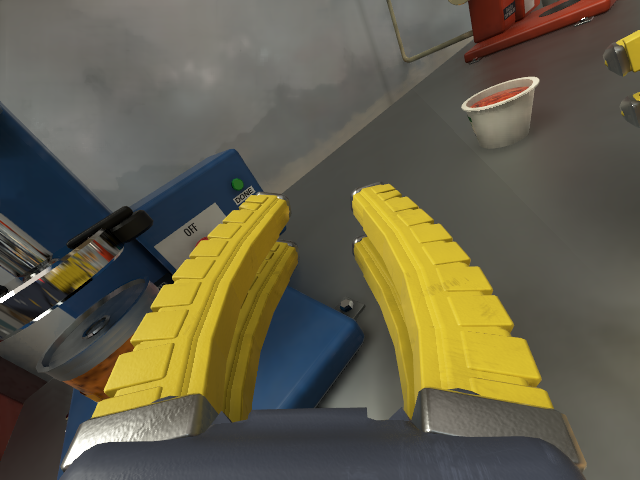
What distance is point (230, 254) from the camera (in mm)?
100

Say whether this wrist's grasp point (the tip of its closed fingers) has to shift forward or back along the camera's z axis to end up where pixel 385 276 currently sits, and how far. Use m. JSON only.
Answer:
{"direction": "back", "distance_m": 0.022}

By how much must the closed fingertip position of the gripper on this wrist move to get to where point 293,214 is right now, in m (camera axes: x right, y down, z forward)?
(-0.055, -0.045, 0.391)

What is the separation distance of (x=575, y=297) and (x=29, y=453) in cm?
59.1

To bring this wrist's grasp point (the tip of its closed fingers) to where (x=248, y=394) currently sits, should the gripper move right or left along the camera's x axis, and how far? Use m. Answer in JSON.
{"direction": "left", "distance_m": 0.027}

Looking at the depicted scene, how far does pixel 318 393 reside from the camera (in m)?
0.202

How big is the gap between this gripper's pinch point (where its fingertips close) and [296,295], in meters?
0.148

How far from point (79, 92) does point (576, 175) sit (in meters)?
0.809

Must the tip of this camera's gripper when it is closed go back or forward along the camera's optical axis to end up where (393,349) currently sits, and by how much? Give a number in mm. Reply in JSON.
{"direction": "forward", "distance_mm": 69}

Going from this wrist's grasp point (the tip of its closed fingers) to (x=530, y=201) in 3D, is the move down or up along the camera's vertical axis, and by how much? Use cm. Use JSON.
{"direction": "up", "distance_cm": 3.3}

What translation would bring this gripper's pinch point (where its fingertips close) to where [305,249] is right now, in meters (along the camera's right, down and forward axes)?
(-0.024, 0.020, 0.260)

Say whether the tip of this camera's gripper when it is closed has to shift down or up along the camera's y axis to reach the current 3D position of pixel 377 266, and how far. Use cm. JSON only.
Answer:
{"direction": "down", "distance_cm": 1.9}

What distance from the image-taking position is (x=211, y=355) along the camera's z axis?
0.226 ft

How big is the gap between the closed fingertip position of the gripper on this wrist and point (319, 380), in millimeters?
124

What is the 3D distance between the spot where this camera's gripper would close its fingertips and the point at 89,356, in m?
0.169

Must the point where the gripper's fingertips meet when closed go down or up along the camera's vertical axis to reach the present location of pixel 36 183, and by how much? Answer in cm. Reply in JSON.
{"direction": "up", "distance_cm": 4.8}

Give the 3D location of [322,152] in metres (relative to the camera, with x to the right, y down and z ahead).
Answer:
(0.008, -0.296, 0.909)

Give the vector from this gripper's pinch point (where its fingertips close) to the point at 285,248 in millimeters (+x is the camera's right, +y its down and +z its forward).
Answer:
(-21, 11, 3)

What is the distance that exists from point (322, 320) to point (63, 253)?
0.189m

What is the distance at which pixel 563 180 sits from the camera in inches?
10.78
